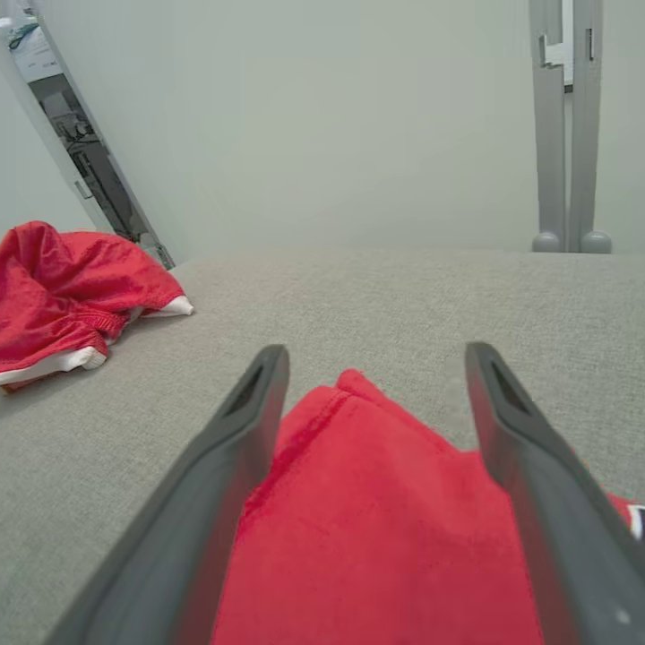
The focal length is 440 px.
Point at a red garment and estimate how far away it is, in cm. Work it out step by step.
Location: (67, 283)
Edges: (35, 221), (64, 370)
Size in pixels = √((64 - 35)² + (370 - 221)²) = 152 px
True size ≈ 13.9 cm
Distance = focal length · true size / size in pixels = 440 · 13.9 / 152 = 40.2 cm
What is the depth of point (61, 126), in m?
0.988
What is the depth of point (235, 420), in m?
0.083
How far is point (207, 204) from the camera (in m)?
1.013
